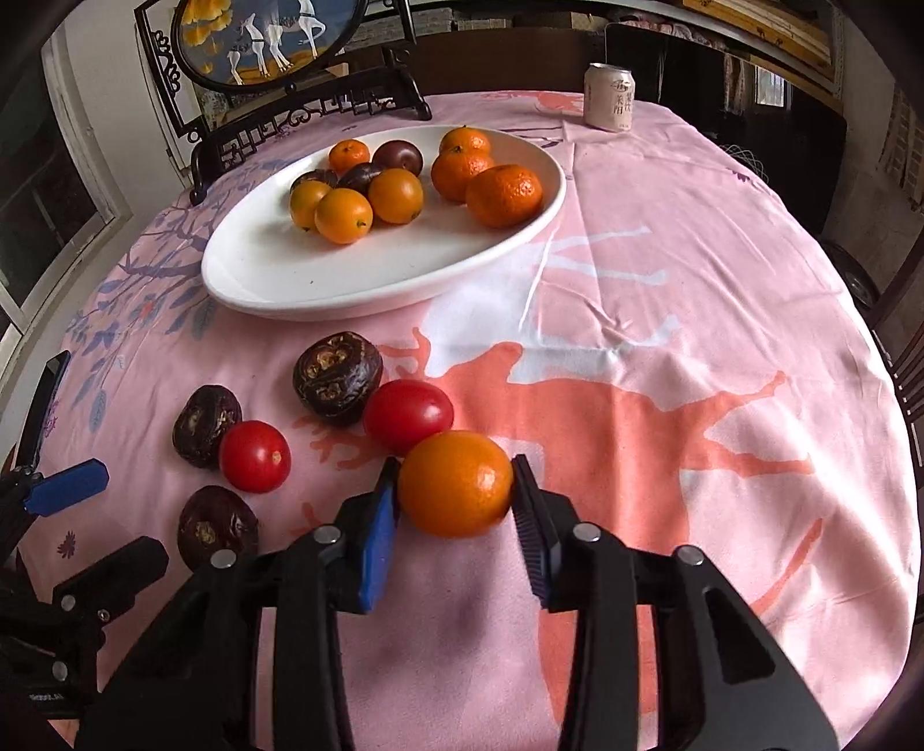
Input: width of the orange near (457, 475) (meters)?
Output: 0.035 m.
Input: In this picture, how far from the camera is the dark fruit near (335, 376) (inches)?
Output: 5.4 in.
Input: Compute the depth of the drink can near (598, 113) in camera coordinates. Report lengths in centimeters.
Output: 32.5 cm.
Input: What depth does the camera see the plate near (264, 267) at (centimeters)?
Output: 21.4 cm.
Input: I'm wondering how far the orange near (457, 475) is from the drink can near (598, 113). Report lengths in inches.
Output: 17.9 in.
